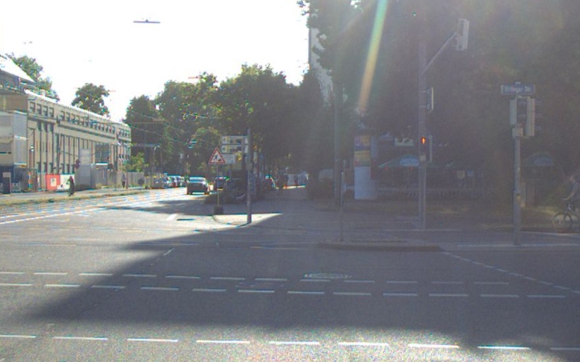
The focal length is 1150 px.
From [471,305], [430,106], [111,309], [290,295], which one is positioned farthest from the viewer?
[430,106]

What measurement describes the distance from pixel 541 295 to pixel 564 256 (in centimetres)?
659

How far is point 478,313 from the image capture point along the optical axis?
46.2 feet

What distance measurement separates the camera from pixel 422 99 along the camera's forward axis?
40.6 meters

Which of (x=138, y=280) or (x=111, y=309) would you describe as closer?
(x=111, y=309)

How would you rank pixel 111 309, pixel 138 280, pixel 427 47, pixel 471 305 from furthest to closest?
pixel 427 47 > pixel 138 280 > pixel 471 305 > pixel 111 309

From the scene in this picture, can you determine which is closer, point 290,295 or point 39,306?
point 39,306

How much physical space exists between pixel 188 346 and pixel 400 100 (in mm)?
35855

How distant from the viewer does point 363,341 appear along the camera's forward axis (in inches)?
447

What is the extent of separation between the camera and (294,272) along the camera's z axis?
19.3m

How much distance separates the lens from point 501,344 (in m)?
11.5

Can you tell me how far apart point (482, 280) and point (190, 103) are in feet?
203

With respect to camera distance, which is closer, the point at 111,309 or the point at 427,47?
the point at 111,309

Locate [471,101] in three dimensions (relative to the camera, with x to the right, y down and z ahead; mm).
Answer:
(7132, -3012, 44919)

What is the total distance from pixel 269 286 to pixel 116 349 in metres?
6.53

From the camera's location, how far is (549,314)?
1407 cm

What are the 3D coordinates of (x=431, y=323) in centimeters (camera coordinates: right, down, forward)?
(161, 154, 1300)

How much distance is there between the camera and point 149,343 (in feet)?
36.5

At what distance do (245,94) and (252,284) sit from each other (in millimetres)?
60244

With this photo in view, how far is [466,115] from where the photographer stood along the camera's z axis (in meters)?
44.9

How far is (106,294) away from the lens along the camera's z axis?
1536cm

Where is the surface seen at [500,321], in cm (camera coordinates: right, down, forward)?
(248, 157, 1342)

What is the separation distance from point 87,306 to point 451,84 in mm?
31933
